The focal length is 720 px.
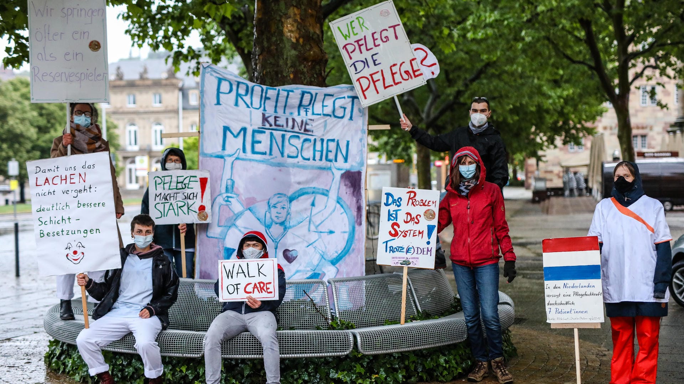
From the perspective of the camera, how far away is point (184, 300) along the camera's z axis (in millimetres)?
6121

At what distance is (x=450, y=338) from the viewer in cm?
586

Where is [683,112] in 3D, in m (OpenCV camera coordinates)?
(14.39, -3.36, 30.53)

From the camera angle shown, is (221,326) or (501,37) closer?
(221,326)

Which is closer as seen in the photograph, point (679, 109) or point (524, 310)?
point (524, 310)

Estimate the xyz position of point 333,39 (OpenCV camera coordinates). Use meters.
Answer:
(-0.27, -4.86, 23.06)

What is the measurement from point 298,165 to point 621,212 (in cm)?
290

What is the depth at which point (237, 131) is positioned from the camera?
678 centimetres

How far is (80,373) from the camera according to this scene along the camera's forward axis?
5891 millimetres

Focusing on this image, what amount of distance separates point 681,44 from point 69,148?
19.0 m

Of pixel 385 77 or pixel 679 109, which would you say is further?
pixel 679 109

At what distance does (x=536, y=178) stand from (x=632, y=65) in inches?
629

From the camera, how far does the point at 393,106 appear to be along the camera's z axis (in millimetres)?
27719

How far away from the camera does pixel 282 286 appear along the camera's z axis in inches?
214

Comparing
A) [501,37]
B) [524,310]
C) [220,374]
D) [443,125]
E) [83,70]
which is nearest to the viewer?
[220,374]

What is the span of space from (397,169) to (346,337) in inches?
1034

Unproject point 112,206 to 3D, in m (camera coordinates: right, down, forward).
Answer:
(-1.84, 0.12, 5.80)

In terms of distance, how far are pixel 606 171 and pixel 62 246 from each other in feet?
77.1

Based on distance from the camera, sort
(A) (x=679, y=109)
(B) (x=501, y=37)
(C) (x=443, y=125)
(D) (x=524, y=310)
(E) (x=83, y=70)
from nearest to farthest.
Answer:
(E) (x=83, y=70) → (D) (x=524, y=310) → (B) (x=501, y=37) → (C) (x=443, y=125) → (A) (x=679, y=109)

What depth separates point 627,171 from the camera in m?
5.33

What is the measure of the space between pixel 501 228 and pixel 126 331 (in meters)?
2.99

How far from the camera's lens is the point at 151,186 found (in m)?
6.57

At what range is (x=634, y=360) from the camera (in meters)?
6.39
